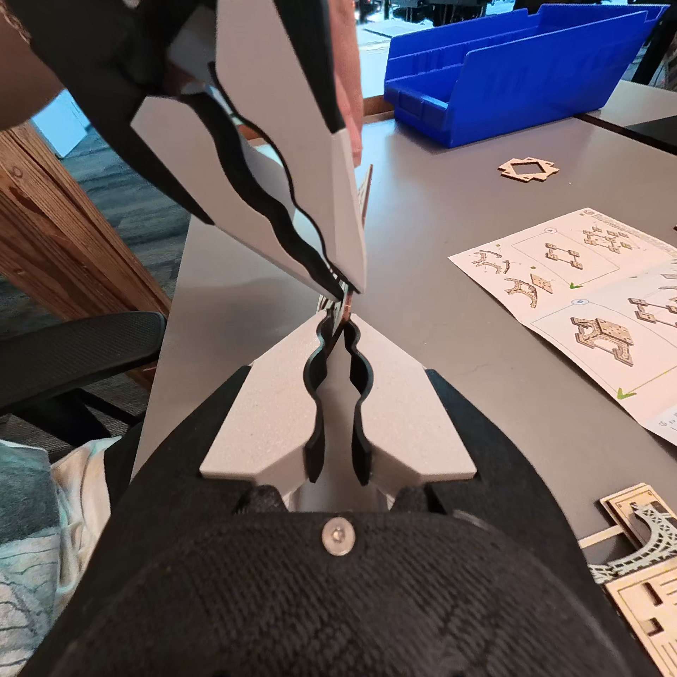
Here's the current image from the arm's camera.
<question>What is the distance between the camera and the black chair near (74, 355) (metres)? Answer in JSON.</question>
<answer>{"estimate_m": 0.288}</answer>
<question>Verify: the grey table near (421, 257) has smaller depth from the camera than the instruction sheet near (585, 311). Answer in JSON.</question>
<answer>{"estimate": false}</answer>
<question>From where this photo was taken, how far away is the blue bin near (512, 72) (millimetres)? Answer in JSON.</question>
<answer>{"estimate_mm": 354}</answer>
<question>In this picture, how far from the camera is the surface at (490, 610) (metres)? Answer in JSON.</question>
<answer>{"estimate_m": 0.042}</answer>
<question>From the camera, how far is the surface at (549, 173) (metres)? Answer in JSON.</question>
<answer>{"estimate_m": 0.332}</answer>
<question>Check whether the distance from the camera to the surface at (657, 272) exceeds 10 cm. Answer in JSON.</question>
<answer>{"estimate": true}</answer>
